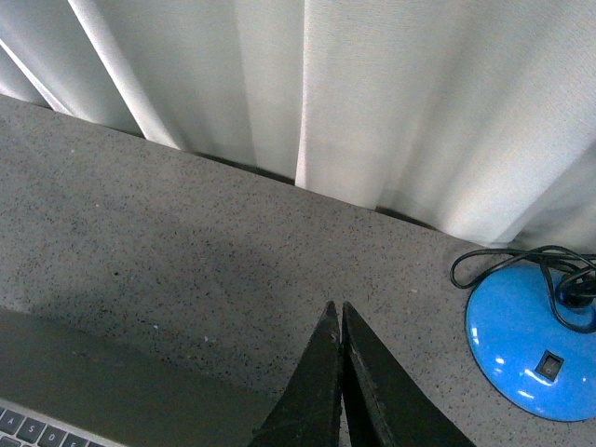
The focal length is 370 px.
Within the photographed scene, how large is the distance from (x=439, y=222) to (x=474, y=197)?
2.65 inches

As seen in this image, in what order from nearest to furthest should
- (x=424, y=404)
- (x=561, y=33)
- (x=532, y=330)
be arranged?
(x=424, y=404)
(x=561, y=33)
(x=532, y=330)

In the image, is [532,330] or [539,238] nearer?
[532,330]

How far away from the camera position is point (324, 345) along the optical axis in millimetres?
78

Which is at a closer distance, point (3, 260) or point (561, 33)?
point (561, 33)

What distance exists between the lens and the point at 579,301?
0.320 meters

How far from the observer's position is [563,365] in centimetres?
30.2

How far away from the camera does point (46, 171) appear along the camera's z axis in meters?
0.423

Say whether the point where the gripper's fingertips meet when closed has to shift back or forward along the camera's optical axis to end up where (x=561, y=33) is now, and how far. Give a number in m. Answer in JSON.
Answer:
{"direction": "forward", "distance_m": 0.109}

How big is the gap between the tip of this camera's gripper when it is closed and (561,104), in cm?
22.3

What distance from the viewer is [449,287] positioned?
0.366 m

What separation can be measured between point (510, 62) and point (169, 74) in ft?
0.977

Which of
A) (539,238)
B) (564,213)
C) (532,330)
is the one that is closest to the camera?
(532,330)

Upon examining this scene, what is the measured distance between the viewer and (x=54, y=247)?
14.83 inches

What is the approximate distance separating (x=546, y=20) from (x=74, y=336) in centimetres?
42.2

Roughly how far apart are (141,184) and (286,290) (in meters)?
0.207

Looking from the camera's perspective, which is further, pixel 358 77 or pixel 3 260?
pixel 3 260

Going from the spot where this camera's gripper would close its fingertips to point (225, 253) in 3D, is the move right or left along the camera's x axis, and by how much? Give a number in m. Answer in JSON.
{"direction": "left", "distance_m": 0.082}

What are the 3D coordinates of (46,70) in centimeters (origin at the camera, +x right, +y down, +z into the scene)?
(-27.1, -17.0, 39.4)

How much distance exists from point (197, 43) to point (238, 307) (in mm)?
246

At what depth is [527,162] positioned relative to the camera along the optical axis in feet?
0.886

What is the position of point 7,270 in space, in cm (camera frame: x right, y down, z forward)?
(-28.8, 4.2, 36.3)

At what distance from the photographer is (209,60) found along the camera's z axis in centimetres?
34.8

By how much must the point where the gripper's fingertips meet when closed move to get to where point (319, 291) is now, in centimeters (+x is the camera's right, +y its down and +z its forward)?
(1.3, 4.0, 26.0)

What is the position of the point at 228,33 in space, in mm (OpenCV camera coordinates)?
(-60, -167, 315)

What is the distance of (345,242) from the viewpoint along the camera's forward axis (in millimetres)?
387

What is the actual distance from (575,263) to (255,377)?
297mm
